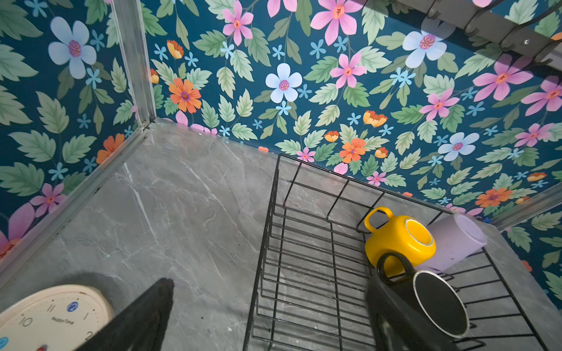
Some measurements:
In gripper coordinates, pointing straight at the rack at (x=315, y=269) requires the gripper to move down.
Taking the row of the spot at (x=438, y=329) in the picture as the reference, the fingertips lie above it.
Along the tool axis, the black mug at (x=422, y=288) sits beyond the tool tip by 12 centimeters.
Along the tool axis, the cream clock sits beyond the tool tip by 8 centimeters.
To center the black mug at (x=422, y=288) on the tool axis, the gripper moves 23 centimeters right and 18 centimeters down.
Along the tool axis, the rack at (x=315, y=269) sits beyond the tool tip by 21 centimeters.
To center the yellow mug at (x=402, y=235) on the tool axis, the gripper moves 24 centimeters right and 15 centimeters down.
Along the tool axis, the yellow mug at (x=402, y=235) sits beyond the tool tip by 20 centimeters.
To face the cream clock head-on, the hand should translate 25 centimeters left and 16 centimeters down.
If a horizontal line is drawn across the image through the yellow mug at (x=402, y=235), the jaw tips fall below it.
